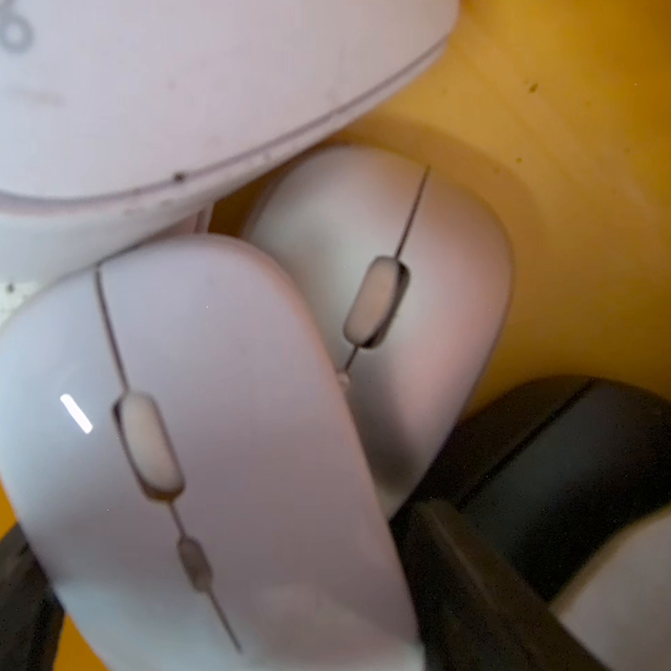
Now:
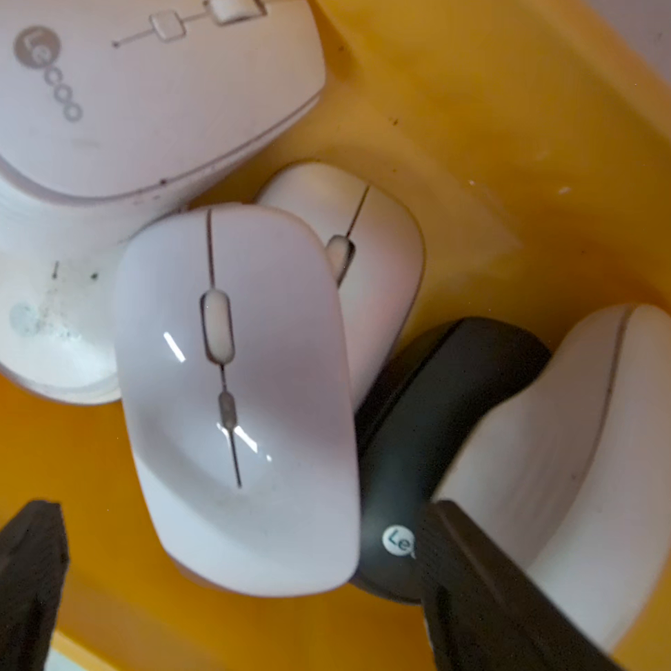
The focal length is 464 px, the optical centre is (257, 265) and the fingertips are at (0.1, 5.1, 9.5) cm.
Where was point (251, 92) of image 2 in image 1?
[342, 25]
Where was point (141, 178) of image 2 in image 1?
[140, 169]
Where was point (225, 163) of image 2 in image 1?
[288, 148]
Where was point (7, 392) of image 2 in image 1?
out of view
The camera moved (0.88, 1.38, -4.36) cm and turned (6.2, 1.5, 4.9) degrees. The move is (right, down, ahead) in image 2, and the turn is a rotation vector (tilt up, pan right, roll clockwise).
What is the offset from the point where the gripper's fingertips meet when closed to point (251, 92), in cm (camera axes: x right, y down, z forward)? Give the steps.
In image 1: (342, 25)
Lens distortion: small
Corrected for the turn = (342, 25) rotated by (-6.2, -1.5, -4.9) degrees = (308, 81)
Shift in x = 308 − 251 = 57 px
Pixels from centre = 308 − 257 = 51 px
Depth = (focal length × move right − pixels from centre × move ahead) / shift = (464 × 0.88 − 51 × (-4.36)) / 57 = (408.32 − (-222.36)) / 57 = 630.68 / 57 = 11.1 cm
Right of the camera ≈ -0.2 cm
Down from the camera ≈ -3.9 cm
From the fingertips = (right, down, depth) − fingertips = (-0.2, -3.9, 11.1) − (0.1, 5.1, 9.5) = (-0.3, -9.0, 1.6) cm
Between the fingers? no
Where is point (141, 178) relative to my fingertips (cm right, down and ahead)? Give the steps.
In image 1: (140, 169)
Lens distortion: small
Corrected for the turn = (140, 169) rotated by (-6.2, -1.5, -4.9) degrees = (123, 231)
Shift in y = 231 − 178 = 53 px
Pixels from centre = 231 − 265 = -34 px
Depth = (focal length × move down − pixels from centre × move ahead) / shift = (464 × 1.38 − (-34) × (-4.36)) / 53 = (640.32 − 148.24) / 53 = 492.08 / 53 = 9.3 cm
Right of the camera = (x − centre x) × depth / focal length = (141 − 257) × 9.3 / 464 = -2.3 cm
Down from the camera = (y − centre y) × depth / focal length = (178 − 265) × 9.3 / 464 = -1.7 cm
From the fingertips = (right, down, depth) − fingertips = (-2.3, -1.7, 9.3) − (0.1, 5.1, 9.5) = (-2.4, -6.8, -0.2) cm
Between the fingers? no
